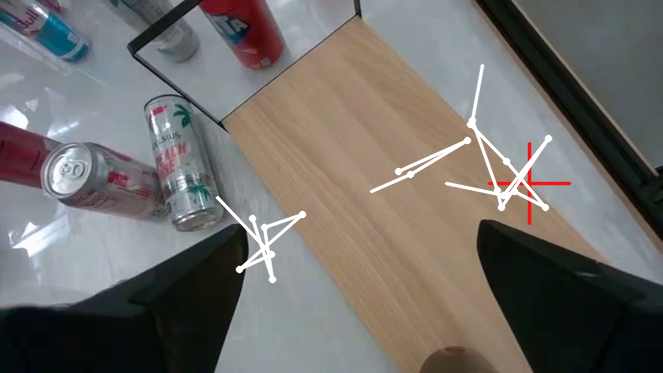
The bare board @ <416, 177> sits 0.237 m from the gripper's fingertips.
